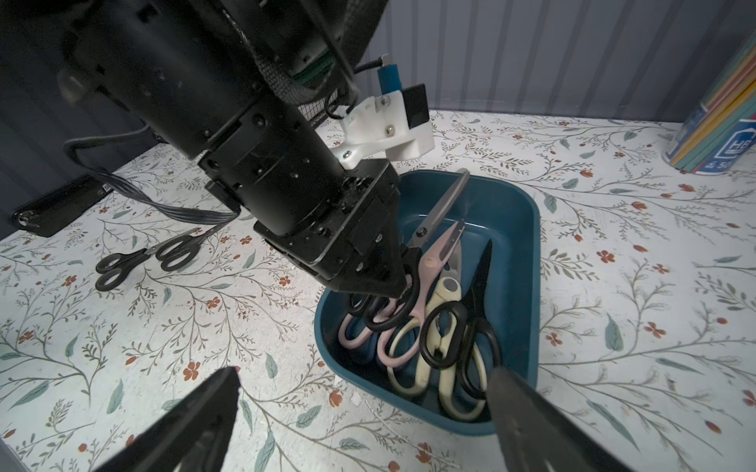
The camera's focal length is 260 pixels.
Query: From the fingertips, how far forward (along the gripper axis) is the storage box at x=527, y=217? [metres] Just the number.
Result: 0.195
Query: What side-to-side motion aligns the claw with the storage box at x=527, y=217? [metres]
Result: 0.168 to the right
